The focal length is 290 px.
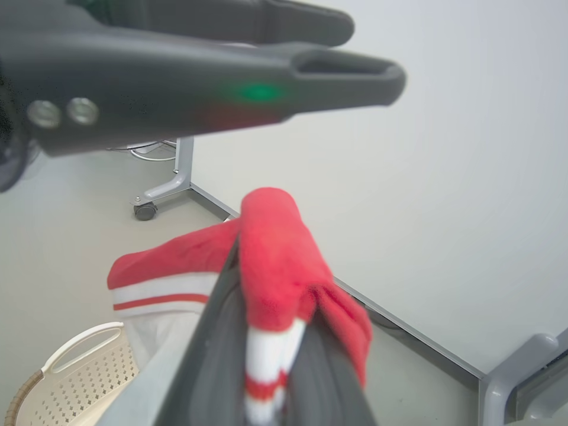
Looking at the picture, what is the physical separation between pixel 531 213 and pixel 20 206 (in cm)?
119.0

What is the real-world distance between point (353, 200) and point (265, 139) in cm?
26.2

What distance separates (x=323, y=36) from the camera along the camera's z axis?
9.1cm

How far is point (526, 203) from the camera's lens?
1.581ft

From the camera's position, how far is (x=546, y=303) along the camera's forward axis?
515mm

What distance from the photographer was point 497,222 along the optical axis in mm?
514

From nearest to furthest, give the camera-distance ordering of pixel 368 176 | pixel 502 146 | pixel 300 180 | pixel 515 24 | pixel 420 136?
pixel 515 24 → pixel 502 146 → pixel 420 136 → pixel 368 176 → pixel 300 180

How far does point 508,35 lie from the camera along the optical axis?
0.421 meters

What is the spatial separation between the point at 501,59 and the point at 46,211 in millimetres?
1083

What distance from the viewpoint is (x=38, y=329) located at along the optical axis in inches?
20.54

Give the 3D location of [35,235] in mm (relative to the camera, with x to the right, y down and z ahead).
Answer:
(-640, 58, 697)

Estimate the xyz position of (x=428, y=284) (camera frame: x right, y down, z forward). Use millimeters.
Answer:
(302, 151, 621)

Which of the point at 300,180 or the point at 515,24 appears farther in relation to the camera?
the point at 300,180

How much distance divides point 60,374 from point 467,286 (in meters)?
0.701

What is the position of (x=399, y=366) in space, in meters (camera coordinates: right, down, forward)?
(0.265, 0.355, 0.676)

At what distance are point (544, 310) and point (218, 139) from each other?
80.4 cm

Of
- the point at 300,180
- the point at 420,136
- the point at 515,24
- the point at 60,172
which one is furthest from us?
the point at 60,172

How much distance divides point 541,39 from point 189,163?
837 mm

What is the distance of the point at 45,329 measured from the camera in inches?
20.70

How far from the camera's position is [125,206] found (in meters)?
0.875

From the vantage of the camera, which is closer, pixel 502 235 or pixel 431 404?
pixel 502 235

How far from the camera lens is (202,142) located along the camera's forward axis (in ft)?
2.757

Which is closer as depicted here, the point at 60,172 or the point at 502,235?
the point at 502,235
